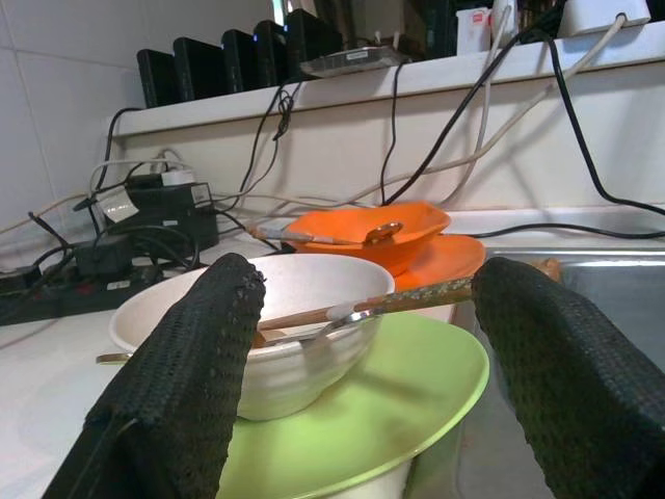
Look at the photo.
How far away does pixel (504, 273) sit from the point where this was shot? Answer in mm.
90 millimeters
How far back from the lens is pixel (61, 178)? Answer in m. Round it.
0.68 meters
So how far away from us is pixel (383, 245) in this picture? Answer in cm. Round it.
39 centimeters
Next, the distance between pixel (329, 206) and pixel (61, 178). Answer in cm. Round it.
44 centimeters
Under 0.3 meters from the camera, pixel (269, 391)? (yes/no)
yes
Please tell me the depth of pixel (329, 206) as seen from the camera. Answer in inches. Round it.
25 inches
